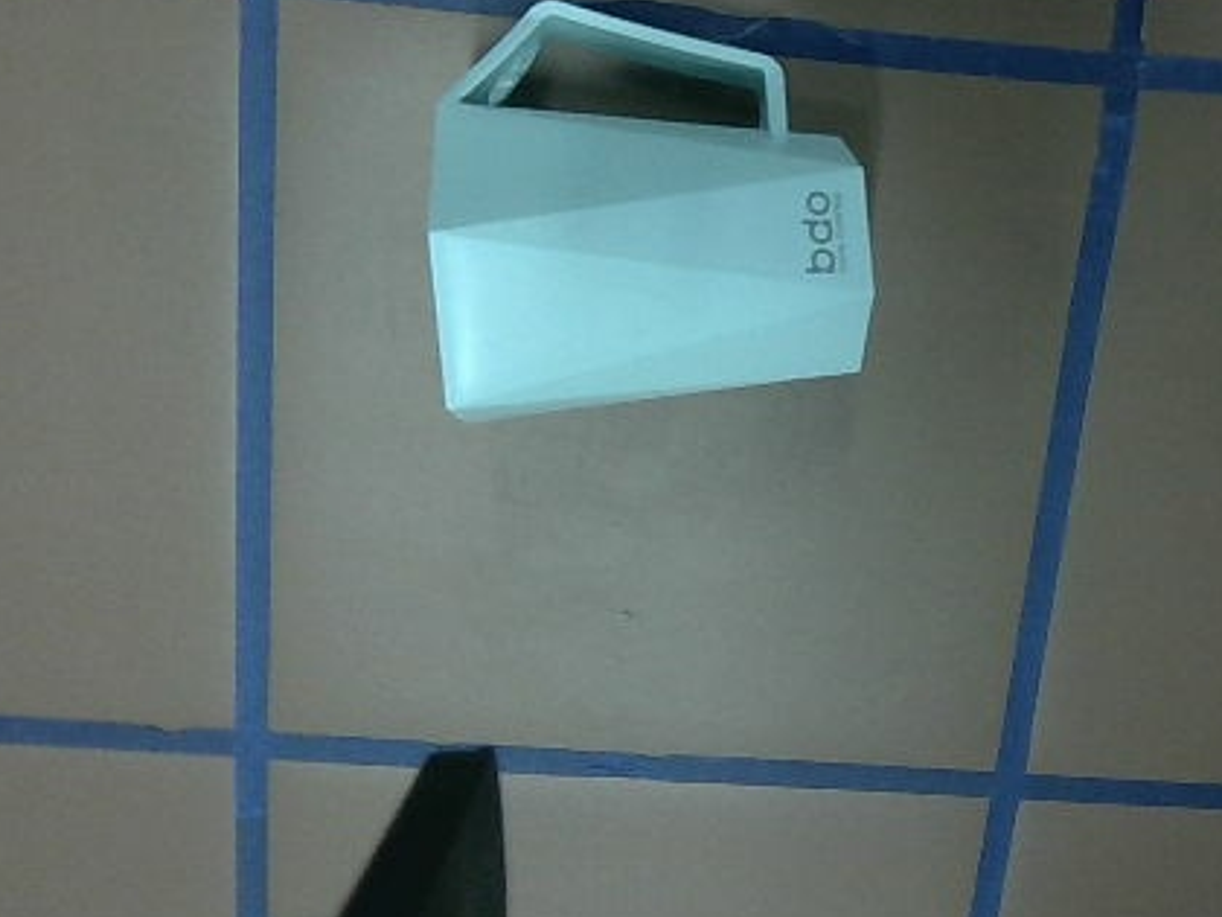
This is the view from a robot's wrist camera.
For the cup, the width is 106 millimetres.
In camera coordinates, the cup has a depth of 320 millimetres.
